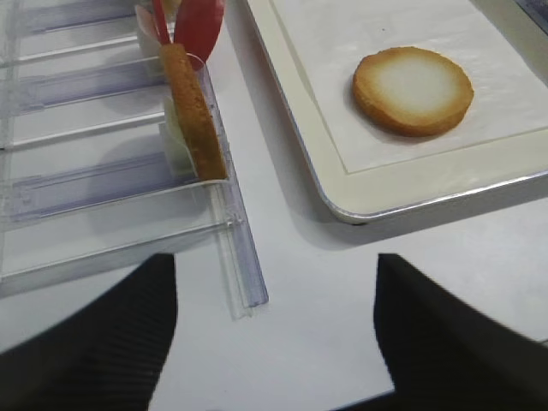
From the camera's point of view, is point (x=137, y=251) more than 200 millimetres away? yes
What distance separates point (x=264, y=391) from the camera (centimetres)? 24.9 centimetres
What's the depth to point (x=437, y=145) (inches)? 13.6 inches
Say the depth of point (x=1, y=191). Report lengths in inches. 12.8 inches
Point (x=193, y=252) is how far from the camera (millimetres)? 297 millimetres
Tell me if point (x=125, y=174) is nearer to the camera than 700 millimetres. yes
